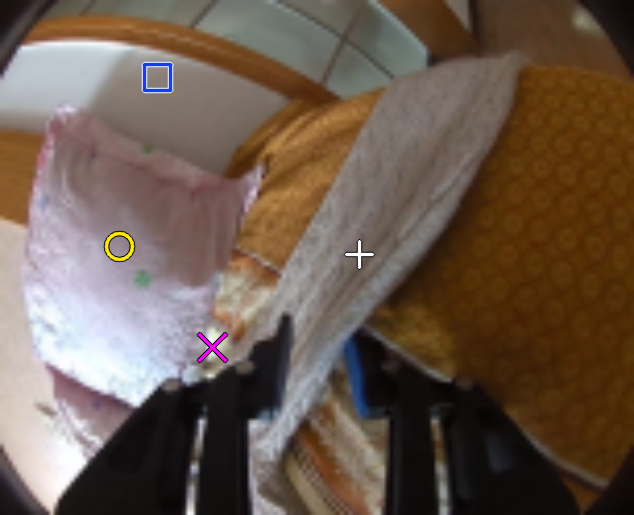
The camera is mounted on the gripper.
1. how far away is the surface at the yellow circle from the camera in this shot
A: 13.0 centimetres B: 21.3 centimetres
B
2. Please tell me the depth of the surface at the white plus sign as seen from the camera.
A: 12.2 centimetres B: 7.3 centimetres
A
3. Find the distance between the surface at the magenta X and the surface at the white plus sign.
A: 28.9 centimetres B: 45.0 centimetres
A
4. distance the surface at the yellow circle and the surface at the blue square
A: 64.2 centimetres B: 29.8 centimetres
B
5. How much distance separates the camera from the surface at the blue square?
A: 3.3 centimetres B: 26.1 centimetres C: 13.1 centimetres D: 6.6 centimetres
B
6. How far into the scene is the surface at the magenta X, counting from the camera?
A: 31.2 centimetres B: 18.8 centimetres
A
